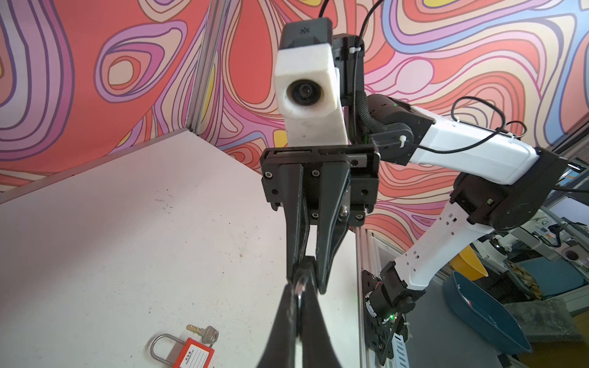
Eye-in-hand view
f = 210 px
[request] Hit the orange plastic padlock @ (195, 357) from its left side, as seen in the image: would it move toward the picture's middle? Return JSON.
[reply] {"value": "yes"}
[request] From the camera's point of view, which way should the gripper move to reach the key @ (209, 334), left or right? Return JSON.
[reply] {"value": "left"}
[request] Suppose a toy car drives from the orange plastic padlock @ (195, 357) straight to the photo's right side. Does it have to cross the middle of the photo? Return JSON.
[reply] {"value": "yes"}
